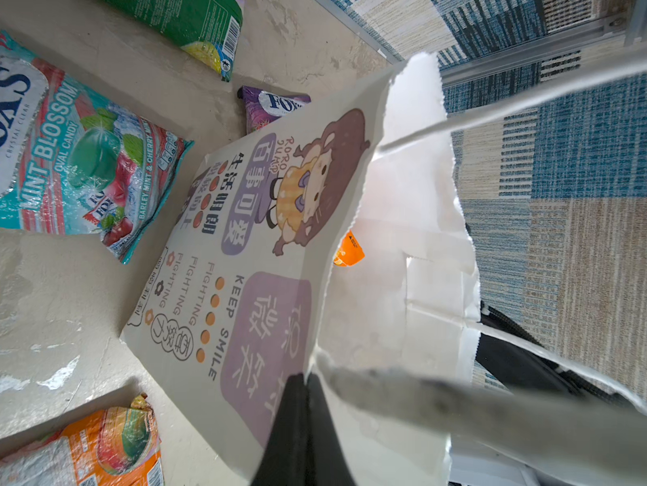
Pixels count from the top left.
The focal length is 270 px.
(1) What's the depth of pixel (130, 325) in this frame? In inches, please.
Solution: approximately 9.2 in
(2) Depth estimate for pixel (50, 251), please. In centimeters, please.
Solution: approximately 21.5 cm
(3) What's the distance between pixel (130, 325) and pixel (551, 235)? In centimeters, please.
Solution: approximately 78.1 cm
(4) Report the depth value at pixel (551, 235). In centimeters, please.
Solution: approximately 63.0 cm
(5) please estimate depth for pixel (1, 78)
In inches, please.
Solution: approximately 6.6 in
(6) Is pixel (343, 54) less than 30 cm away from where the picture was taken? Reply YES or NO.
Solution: NO
